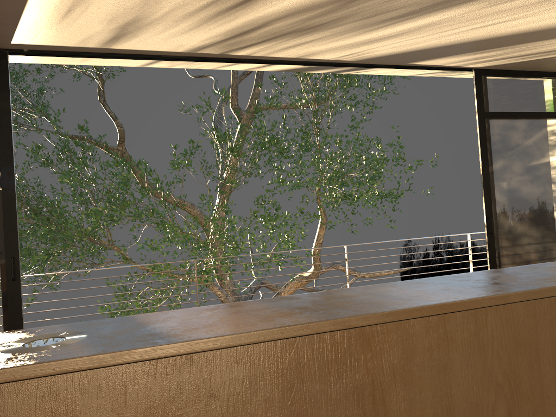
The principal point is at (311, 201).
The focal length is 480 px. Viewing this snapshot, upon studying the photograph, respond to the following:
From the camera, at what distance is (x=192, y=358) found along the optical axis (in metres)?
0.79

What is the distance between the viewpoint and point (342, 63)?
4301mm

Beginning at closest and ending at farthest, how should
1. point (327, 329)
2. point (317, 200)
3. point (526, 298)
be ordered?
1. point (327, 329)
2. point (526, 298)
3. point (317, 200)

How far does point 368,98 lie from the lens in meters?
9.16

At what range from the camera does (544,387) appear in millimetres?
1012

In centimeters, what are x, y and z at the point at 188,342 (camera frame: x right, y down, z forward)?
(-20, 23, 78)

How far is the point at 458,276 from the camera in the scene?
1.27 metres

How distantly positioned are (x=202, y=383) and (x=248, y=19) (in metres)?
2.37

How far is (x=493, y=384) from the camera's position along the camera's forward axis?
0.97 meters

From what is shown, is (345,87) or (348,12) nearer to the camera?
(348,12)

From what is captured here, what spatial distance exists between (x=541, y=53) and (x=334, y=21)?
2.13 m

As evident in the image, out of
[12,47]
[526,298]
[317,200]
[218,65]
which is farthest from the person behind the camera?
[317,200]

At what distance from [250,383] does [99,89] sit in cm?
1114

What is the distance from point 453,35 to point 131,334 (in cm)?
301

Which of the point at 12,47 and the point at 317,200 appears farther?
the point at 317,200

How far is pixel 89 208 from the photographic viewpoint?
977 cm

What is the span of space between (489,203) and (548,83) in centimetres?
151

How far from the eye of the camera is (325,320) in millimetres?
864

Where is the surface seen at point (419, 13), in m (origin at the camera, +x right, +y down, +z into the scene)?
(0.60, -1.04, 2.67)

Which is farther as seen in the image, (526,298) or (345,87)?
(345,87)

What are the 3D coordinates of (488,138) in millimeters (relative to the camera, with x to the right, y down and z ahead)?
(1773, -631, 4796)

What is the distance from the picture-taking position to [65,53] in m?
3.59

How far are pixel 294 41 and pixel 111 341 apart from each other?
9.45 feet
